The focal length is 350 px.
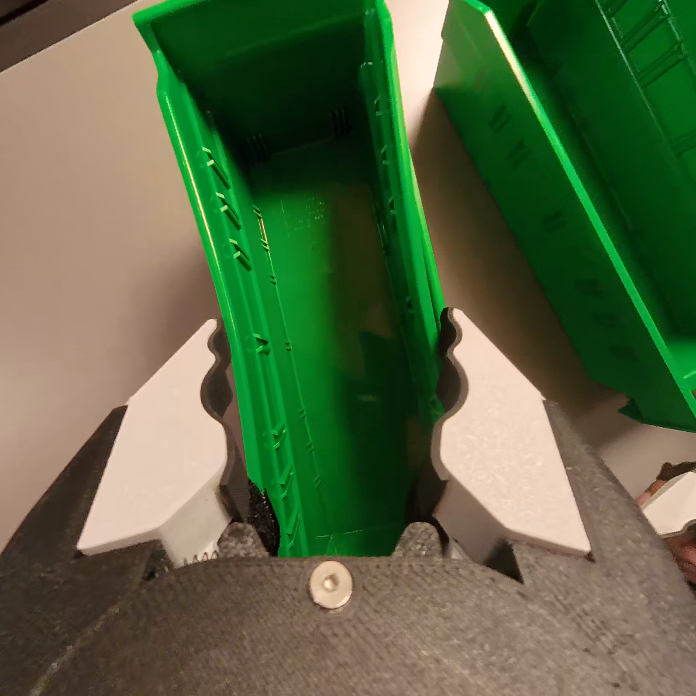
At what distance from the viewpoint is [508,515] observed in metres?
0.07

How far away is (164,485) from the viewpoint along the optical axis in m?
0.07

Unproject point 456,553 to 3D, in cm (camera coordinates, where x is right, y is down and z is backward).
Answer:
(2.1, 4.1, -7.2)

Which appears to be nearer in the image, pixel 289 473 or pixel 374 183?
pixel 289 473

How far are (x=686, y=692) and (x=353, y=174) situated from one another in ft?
0.74

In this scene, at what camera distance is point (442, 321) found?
0.12 metres

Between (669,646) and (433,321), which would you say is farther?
(433,321)

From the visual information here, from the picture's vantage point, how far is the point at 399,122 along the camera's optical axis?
0.452ft

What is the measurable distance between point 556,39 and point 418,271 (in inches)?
9.85

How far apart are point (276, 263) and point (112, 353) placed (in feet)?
0.61

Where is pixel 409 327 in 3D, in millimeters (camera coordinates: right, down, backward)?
(30, -10, -176)

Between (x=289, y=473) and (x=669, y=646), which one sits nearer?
(x=669, y=646)

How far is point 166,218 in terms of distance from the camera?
0.28 metres

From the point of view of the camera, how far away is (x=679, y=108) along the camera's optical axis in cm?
21.7

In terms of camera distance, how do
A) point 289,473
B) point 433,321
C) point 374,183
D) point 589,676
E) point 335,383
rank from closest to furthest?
point 589,676
point 433,321
point 289,473
point 335,383
point 374,183

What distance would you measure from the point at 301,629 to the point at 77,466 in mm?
56

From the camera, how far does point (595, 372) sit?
0.28m

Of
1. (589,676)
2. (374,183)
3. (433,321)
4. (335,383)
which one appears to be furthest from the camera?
(374,183)

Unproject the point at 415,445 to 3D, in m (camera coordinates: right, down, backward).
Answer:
(0.039, 0.058, -0.212)

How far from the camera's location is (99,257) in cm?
28.2

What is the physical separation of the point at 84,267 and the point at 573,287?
0.37 metres

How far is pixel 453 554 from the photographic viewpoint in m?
0.07

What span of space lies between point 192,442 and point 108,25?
0.36 meters
